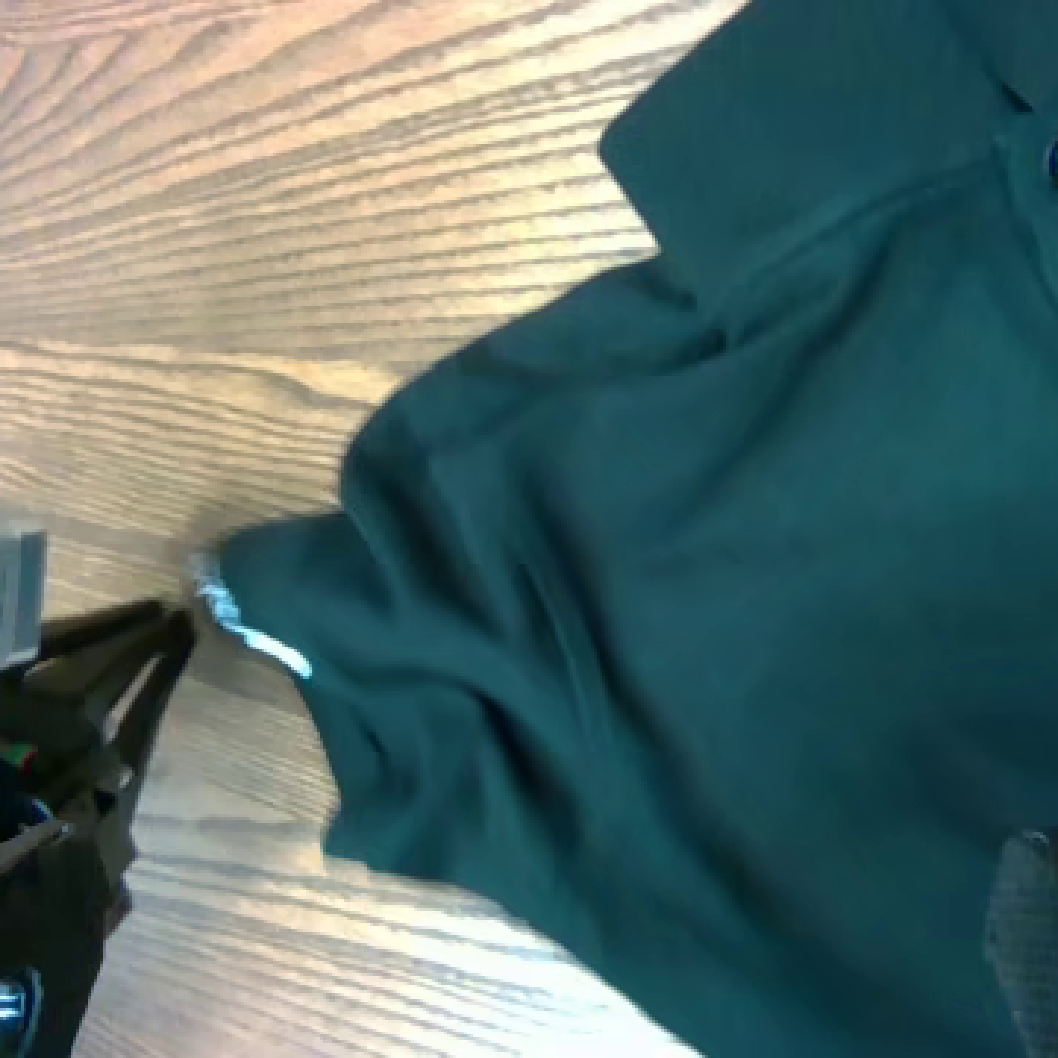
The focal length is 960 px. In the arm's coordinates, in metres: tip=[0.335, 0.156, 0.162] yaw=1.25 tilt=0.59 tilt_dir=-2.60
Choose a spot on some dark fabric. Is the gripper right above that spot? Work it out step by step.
Dark fabric: at (786, 598)
Spot straight below the gripper: (851, 626)
Gap right in the picture ≈ -0.018 m
Gap up in the picture ≈ 0.006 m
Picture right, in the arm's axes = (cos(yaw), sin(yaw)) = (cos(1.25), sin(1.25)) = (0.315, 0.949)
Picture up, in the arm's axes = (-sin(yaw), cos(yaw)) = (-0.949, 0.315)
Move = gap right × picture right + gap up × picture up = -0.018 × (0.315, 0.949) + 0.006 × (-0.949, 0.315) = (-0.011, -0.015) m
Goal = tip + move = (0.335, 0.156) + (-0.011, -0.015) = (0.324, 0.141) m
Length of the move = √((-0.011)² + (-0.015)²) = 0.019 m
Lined up (within 0.02 m)? 0.019 < 0.02, so yes
